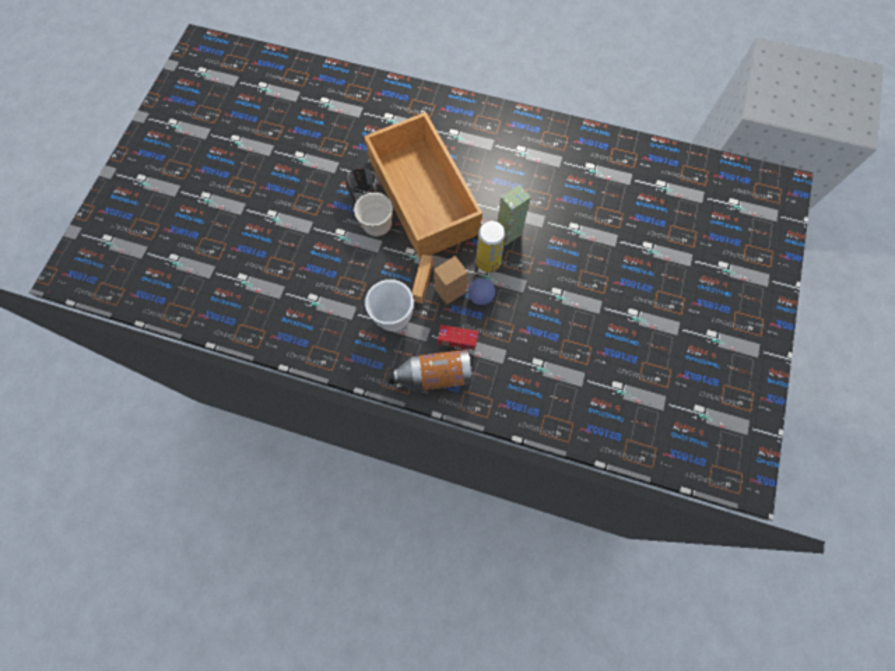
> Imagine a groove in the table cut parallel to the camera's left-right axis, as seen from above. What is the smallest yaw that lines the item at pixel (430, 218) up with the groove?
65°
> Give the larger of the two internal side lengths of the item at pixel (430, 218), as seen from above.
272 mm
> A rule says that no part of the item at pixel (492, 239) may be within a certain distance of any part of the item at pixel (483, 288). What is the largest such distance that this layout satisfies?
29 mm
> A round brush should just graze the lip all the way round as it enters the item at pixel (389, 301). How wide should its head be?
87 mm
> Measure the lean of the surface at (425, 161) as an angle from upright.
90°
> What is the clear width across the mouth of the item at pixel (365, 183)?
64 mm
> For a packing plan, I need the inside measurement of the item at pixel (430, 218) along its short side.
135 mm
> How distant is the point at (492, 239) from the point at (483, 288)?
106 mm
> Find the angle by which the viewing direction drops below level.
71°
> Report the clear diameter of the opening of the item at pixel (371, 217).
76 mm
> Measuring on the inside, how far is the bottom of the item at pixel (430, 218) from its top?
80 mm
